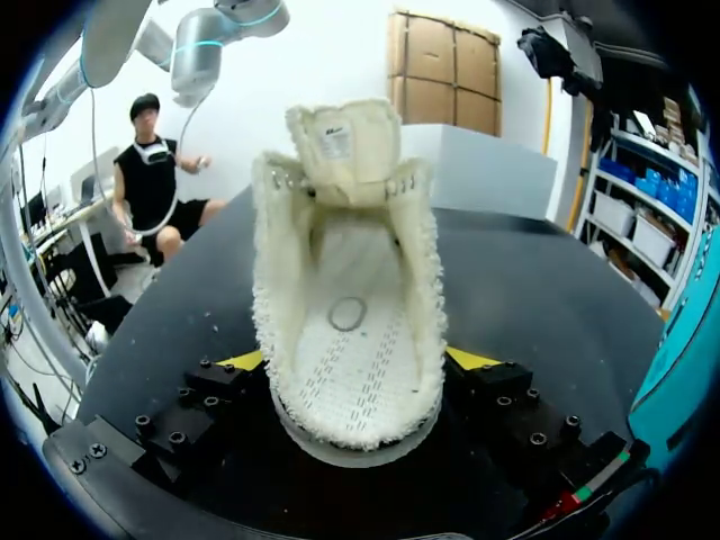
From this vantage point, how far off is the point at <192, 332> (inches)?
5
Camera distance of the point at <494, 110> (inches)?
47
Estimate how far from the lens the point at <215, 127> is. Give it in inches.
46
